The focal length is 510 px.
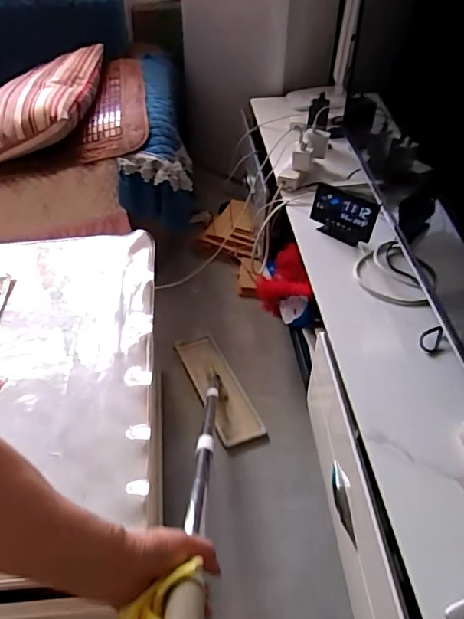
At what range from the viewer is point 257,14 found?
6.392ft

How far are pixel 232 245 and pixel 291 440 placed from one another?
77.0 centimetres

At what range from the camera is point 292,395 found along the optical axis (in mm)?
1353

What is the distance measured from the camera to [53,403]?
2.801 ft

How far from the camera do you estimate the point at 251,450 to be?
128.4 centimetres

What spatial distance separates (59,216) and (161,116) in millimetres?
445

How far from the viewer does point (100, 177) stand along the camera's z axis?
1.427 meters

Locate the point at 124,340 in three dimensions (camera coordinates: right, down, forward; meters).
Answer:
(-0.205, 0.059, 0.959)

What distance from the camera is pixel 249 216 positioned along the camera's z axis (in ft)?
6.076

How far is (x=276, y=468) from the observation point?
1.234m

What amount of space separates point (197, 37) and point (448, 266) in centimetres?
153.8

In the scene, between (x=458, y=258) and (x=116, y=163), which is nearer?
(x=458, y=258)

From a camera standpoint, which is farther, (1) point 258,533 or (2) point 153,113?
(2) point 153,113

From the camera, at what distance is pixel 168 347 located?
1.496m

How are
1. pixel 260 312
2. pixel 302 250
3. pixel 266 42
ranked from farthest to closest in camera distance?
pixel 266 42
pixel 260 312
pixel 302 250

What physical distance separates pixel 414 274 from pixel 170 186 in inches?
27.66

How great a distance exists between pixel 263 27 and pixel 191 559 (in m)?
1.965

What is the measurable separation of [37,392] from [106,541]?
50.7cm

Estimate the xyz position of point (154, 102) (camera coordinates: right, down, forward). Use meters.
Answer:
(-0.246, -0.654, 1.595)

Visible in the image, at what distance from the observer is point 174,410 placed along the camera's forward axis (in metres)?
1.329

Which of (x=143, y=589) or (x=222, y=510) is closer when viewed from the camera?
(x=143, y=589)

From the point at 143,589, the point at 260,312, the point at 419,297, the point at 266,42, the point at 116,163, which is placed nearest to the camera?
the point at 143,589

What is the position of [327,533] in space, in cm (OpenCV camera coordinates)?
(20.0, 47.5, 110.2)
